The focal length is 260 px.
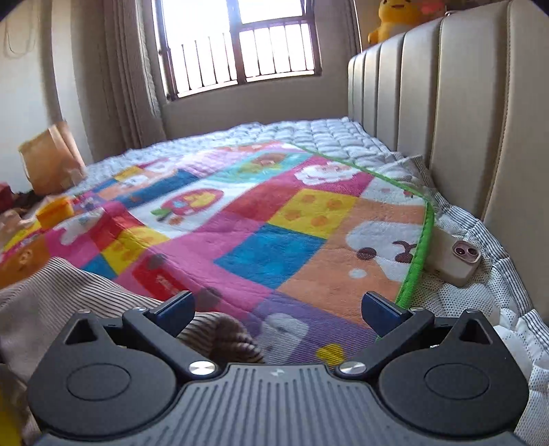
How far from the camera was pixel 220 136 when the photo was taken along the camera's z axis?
1089mm

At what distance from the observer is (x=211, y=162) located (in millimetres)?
676

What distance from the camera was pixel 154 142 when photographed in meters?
2.040

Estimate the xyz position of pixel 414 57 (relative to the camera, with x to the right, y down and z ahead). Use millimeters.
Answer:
(285, -366, 383)

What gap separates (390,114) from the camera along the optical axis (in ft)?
1.919

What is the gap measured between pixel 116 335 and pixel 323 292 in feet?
0.595

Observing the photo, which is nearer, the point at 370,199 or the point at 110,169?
the point at 370,199

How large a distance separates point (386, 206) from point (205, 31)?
235.6 cm

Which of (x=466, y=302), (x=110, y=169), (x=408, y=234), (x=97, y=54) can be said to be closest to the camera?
(x=466, y=302)

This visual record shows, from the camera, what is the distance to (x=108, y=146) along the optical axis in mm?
1948

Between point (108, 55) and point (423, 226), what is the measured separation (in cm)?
274.8

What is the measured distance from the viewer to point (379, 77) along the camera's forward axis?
24.37 inches

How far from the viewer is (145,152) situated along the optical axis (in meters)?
1.170

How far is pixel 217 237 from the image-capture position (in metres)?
0.346

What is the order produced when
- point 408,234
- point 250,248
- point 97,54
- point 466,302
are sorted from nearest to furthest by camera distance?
point 466,302 → point 408,234 → point 250,248 → point 97,54

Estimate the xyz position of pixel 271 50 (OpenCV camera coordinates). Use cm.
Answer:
(-5.7, -154.2, 177.4)

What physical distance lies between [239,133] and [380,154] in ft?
2.378

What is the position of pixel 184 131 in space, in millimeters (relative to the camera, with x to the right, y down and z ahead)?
(-846, -914, 2094)

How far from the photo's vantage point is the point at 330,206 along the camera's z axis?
13.86 inches

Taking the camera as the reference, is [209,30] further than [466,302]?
Yes

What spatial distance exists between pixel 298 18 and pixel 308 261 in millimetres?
2237

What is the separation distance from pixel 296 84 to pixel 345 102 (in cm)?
42.4

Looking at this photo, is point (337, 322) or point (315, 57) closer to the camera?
point (337, 322)
